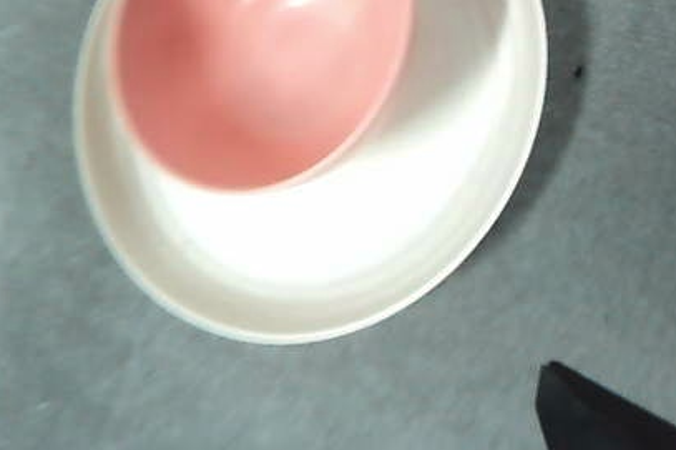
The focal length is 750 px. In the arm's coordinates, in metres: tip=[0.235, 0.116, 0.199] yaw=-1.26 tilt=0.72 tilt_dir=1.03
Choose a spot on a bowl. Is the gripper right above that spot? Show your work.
Bowl: at (263, 24)
Spot straight below the gripper: (498, 356)
Error right in the image ≈ -0.091 m
Error up in the image ≈ 0.138 m
Image right, in the arm's axes = (cos(yaw), sin(yaw)) = (cos(-1.26), sin(-1.26)) = (0.306, -0.952)
Image up, in the arm's axes = (-sin(yaw), cos(yaw)) = (0.952, 0.306)
Move = error right * image right + error up * image up = -0.091 * (0.306, -0.952) + 0.138 * (0.952, 0.306) = (0.104, 0.129) m
Goal = tip + move = (0.235, 0.116) + (0.104, 0.129) = (0.339, 0.245) m
Length of the move = sqrt(0.104^2 + 0.129^2) = 0.166 m
Lined up (within 0.02 m)? 0.166 >= 0.02, so no
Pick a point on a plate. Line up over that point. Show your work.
Plate: at (382, 228)
Spot straight below the gripper: (498, 356)
Error right in the image ≈ -0.041 m
Error up in the image ≈ 0.048 m
Image right, in the arm's axes = (cos(yaw), sin(yaw)) = (cos(-1.26), sin(-1.26)) = (0.306, -0.952)
Image up, in the arm's axes = (-sin(yaw), cos(yaw)) = (0.952, 0.306)
Move = error right * image right + error up * image up = -0.041 * (0.306, -0.952) + 0.048 * (0.952, 0.306) = (0.033, 0.054) m
Goal = tip + move = (0.235, 0.116) + (0.033, 0.054) = (0.268, 0.170) m
Length of the move = sqrt(0.033^2 + 0.054^2) = 0.063 m
Lined up to begin with (within 0.02 m)? 0.063 >= 0.02, so no
